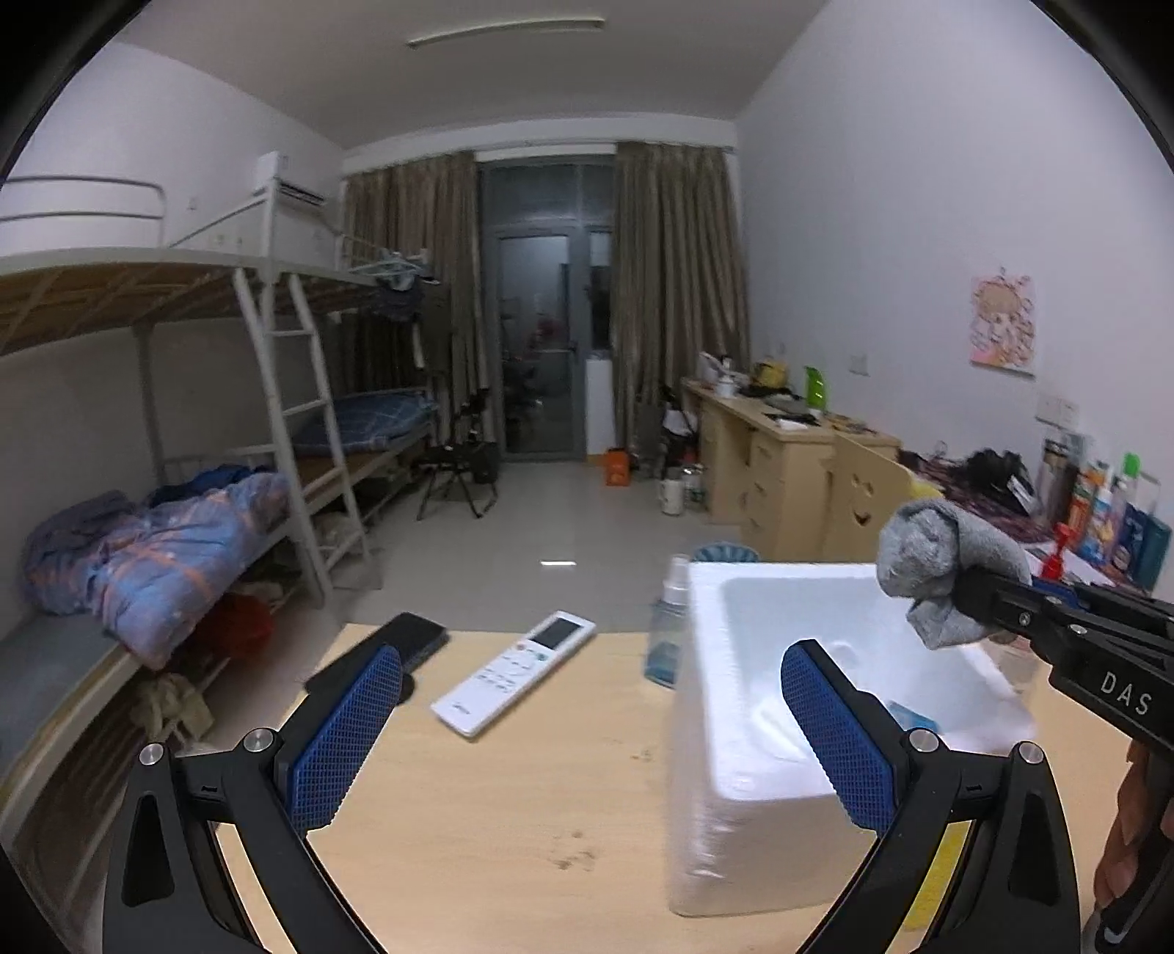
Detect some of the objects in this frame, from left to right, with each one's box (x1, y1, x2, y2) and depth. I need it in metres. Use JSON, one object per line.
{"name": "wooden desk", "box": [220, 634, 1126, 954], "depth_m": 0.254}
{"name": "blue patterned quilt", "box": [293, 391, 436, 456], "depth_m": 2.807}
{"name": "brown curtain", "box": [343, 152, 485, 404], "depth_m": 2.843}
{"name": "black folding chair", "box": [417, 389, 499, 521], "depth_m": 2.831}
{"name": "white remote control", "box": [431, 612, 596, 739], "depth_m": 0.359}
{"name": "brown curtain", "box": [611, 143, 749, 446], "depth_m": 3.162}
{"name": "white foam box", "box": [666, 564, 1035, 916], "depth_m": 0.132}
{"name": "wooden desk", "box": [684, 380, 900, 562], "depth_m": 1.649}
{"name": "wooden chair", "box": [823, 435, 918, 563], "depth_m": 0.888}

